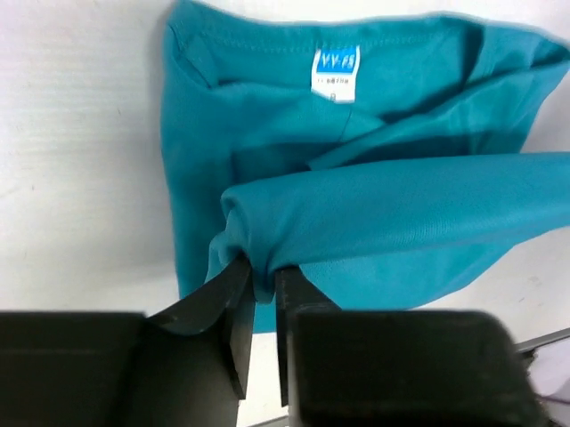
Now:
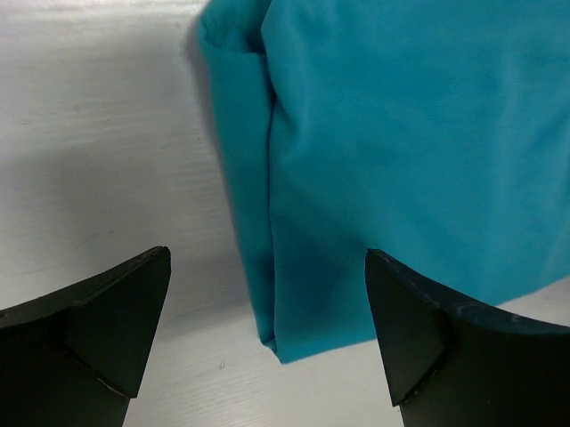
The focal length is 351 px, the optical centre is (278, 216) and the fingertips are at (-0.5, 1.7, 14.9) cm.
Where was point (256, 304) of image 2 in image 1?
[176, 260]
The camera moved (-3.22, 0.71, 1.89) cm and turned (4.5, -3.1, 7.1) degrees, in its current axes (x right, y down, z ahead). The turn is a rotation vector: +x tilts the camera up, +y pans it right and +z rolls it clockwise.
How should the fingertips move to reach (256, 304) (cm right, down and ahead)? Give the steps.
In image 1: (176, 260)
Lens distortion: small
With the camera's turn undone = (176, 260) rotated by (-4.5, 3.1, -7.1) degrees = (203, 299)
Shift in x = 203 − 256 = -53 px
Pixels from centre = 203 − 278 = -75 px
Depth = (focal length × move right − pixels from centre × move ahead) ÷ shift = (351 × (-3.22) − (-75) × 1.89) ÷ (-53) = (-1130.22 − (-141.75)) ÷ (-53) = -988.47 ÷ (-53) = 18.7 cm
Right of the camera = (x − centre x) × depth ÷ focal length = (256 − 278) × 18.7 ÷ 351 = -1.2 cm
Down from the camera = (y − centre y) × depth ÷ focal length = (304 − 216) × 18.7 ÷ 351 = 4.7 cm
From the fingertips = (right, down, depth) − fingertips = (-1.2, 4.7, 18.7) − (-0.5, 1.7, 14.9) = (-0.7, 3.0, 3.8) cm
Between the fingers? no
